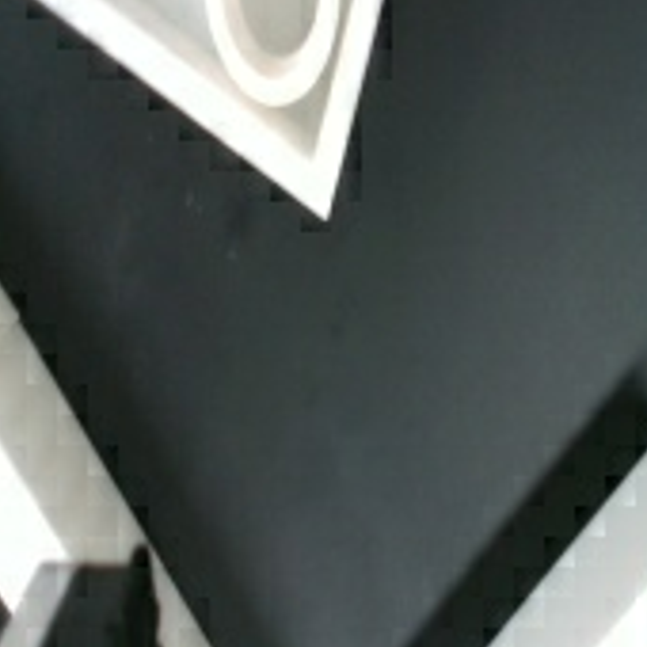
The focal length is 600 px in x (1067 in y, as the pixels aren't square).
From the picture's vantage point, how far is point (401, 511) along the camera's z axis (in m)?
0.203

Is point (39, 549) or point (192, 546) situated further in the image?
point (192, 546)

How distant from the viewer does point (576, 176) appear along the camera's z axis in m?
0.181

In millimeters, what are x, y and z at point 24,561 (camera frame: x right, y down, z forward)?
(-83, 37, 176)

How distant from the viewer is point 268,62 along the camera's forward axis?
0.525 ft

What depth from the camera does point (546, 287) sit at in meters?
0.187

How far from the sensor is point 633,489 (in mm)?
192

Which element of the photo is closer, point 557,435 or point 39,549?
point 39,549

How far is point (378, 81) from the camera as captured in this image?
0.580 feet

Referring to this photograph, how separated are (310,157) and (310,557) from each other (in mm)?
84

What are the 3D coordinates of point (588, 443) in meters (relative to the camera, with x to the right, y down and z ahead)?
(0.089, 0.023, 0.197)

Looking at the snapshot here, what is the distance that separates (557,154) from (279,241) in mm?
87

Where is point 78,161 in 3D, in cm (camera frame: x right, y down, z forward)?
(-7.3, -2.7, 18.4)

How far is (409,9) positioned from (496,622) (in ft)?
0.401

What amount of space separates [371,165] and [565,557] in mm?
98

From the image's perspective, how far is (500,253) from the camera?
186 millimetres

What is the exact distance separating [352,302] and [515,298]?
5.2 centimetres

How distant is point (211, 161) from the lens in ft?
0.599

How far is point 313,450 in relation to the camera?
199mm

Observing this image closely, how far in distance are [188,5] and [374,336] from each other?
7.9 cm

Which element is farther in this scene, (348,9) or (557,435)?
(557,435)
